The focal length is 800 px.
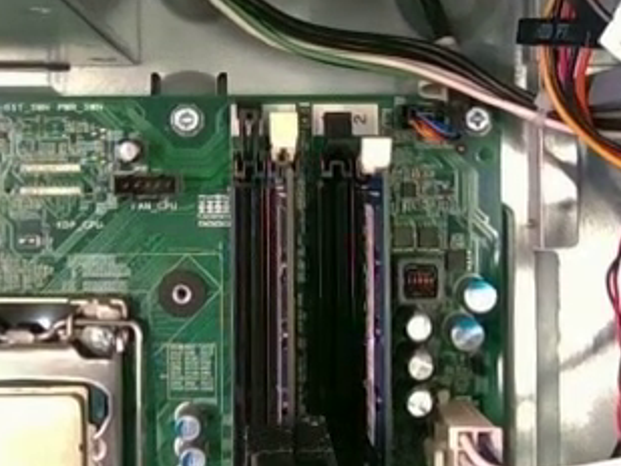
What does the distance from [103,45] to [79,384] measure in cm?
8.2

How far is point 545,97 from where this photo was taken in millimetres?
184

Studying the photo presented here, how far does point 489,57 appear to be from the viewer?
0.210 m

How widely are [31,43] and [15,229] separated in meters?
0.053

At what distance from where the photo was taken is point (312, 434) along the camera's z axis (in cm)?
15.4

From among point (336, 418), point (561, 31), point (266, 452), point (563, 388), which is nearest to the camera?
point (266, 452)

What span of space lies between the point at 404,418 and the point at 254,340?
1.59 inches

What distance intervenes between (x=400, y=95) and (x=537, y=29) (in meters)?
0.038

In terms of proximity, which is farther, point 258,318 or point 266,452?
point 258,318

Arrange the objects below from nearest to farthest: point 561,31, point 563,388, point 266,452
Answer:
point 266,452 < point 561,31 < point 563,388

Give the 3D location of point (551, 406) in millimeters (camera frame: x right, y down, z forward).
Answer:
(63, 45, 222)

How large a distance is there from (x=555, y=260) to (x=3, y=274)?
0.142 m

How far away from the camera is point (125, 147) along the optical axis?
7.61 inches

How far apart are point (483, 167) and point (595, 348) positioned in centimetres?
6.0

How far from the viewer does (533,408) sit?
8.69 inches

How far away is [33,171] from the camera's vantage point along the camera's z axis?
0.634 feet

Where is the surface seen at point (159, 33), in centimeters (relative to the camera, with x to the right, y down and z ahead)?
(-3.9, -5.2, 20.3)

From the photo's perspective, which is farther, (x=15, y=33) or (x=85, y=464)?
(x=85, y=464)

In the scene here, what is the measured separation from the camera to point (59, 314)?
0.640 feet

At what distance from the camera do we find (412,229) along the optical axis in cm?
20.1

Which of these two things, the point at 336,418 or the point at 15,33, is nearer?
the point at 15,33

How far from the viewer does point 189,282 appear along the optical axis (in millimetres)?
198

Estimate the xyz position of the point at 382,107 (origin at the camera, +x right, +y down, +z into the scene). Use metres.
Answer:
(0.018, -0.032, 0.200)
